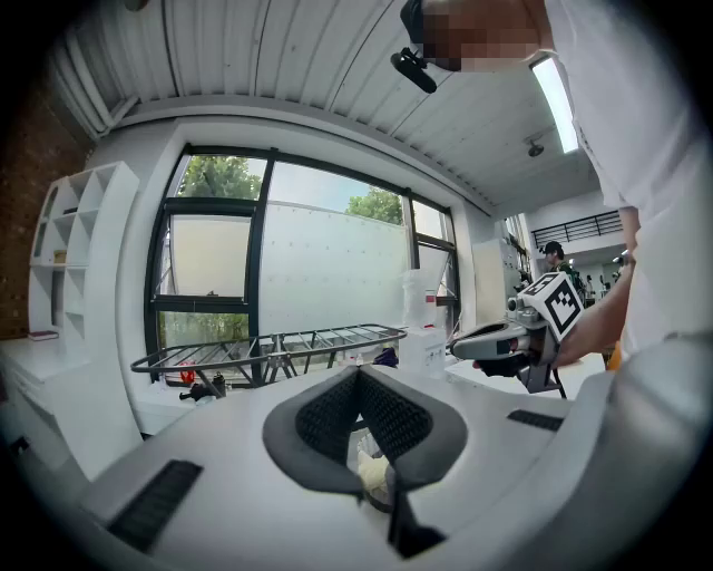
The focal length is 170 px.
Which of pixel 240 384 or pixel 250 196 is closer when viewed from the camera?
pixel 240 384

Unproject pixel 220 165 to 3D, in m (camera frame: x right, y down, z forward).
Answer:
(-1.280, -1.123, 1.102)

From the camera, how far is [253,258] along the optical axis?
1152mm

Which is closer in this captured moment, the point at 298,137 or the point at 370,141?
the point at 298,137

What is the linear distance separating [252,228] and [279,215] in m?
0.282

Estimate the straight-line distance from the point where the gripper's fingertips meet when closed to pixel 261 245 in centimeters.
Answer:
137.6

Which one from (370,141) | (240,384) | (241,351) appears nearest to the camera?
(240,384)

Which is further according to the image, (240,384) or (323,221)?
(323,221)

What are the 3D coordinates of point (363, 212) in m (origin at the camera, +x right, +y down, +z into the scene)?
(0.075, -0.796, 1.741)

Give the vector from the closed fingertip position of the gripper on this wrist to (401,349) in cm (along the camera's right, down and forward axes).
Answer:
(36.4, 48.3, 120.8)

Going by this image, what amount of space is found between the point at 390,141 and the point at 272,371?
2147 millimetres

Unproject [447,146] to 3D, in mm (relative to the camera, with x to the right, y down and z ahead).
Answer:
(1060, -1629, 1488)

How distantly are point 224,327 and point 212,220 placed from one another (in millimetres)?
914

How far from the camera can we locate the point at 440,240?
2.182m

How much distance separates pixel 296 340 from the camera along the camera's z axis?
1340 mm

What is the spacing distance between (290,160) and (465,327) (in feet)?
9.785

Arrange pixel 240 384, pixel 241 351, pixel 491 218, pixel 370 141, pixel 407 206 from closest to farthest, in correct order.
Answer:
pixel 240 384, pixel 241 351, pixel 370 141, pixel 407 206, pixel 491 218

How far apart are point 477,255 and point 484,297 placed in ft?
1.870

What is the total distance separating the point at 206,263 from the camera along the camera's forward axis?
1.134 meters

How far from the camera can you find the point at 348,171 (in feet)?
5.388

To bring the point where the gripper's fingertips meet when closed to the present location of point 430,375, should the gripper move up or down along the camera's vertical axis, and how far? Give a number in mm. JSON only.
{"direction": "down", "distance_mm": 645}

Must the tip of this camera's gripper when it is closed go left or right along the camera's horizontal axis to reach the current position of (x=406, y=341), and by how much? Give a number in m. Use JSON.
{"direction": "right", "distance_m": 0.388}

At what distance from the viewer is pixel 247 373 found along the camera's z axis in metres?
1.101

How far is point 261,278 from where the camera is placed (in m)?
1.260

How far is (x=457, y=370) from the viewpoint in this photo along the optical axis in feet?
2.278

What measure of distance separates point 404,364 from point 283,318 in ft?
3.516

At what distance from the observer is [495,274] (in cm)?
177.1
